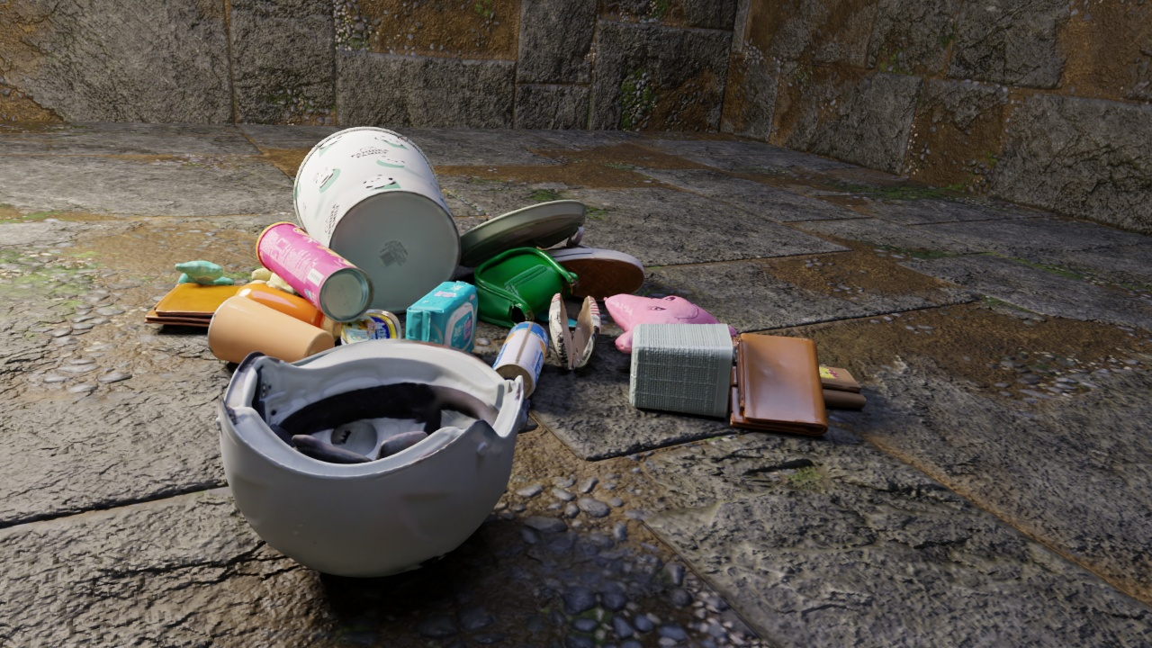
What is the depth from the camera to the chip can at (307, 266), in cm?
103.8
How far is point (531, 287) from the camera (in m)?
1.139
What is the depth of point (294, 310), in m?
1.007
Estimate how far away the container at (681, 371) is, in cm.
95.3
